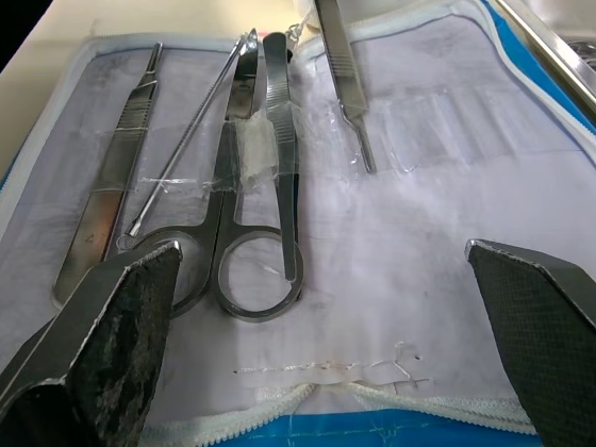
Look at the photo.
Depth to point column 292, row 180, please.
11.2 cm
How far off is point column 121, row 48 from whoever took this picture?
16.2 cm
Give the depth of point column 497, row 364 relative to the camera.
8.1 cm
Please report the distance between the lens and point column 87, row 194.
11.2 cm
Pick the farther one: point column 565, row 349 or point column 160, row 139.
Point column 160, row 139
